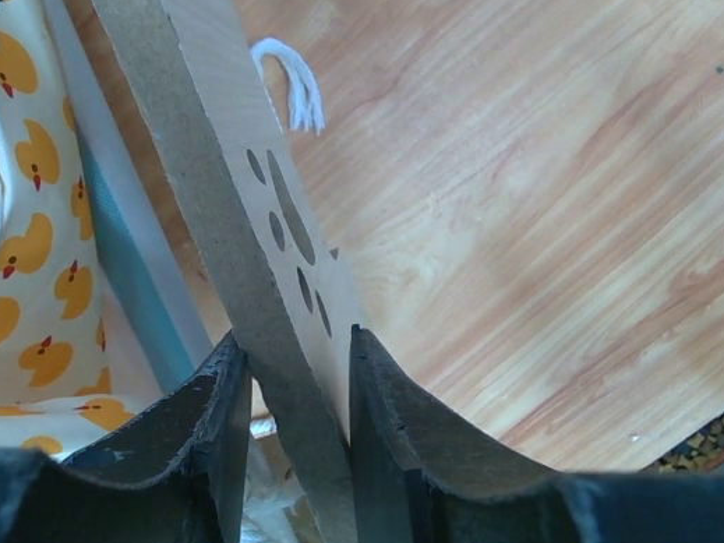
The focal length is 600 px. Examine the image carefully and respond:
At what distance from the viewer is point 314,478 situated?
0.438 feet

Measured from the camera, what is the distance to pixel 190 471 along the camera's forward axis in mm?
65

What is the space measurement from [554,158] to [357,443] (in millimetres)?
229

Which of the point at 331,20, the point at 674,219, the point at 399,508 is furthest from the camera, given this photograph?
the point at 674,219

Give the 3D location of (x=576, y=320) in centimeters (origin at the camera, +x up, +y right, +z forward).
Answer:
(-2.5, 11.0, 32.4)

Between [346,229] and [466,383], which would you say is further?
[466,383]

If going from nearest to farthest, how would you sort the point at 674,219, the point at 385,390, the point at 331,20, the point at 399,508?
the point at 399,508 < the point at 385,390 < the point at 331,20 < the point at 674,219

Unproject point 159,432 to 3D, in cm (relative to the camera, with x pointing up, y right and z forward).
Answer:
(-2.2, -2.8, 8.1)

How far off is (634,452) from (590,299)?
94mm

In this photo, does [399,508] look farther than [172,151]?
No

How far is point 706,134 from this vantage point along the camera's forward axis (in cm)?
30.6

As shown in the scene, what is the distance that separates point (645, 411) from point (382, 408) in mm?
292

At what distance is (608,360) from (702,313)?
53 mm

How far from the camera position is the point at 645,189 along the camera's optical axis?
0.31 metres

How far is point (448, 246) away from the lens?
0.31 metres

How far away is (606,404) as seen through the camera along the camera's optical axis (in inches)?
13.26

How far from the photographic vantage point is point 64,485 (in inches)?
1.35

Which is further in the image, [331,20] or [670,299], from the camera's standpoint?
[670,299]

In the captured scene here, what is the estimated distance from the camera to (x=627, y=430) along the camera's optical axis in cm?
34.1

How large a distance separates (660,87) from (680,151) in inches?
1.30

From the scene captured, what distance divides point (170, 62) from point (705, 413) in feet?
1.12

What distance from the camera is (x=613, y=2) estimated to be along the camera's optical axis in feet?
0.94

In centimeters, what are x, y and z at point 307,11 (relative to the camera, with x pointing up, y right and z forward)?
(12.1, -2.6, 27.8)
